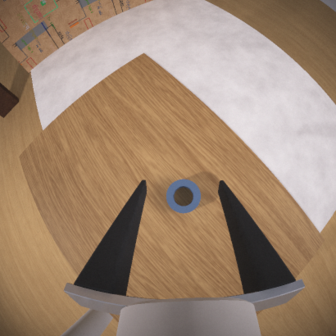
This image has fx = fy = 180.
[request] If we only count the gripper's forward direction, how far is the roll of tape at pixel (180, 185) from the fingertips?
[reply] About 9.5 cm, forward only.
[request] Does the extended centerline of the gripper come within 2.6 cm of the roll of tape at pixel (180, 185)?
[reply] Nope.
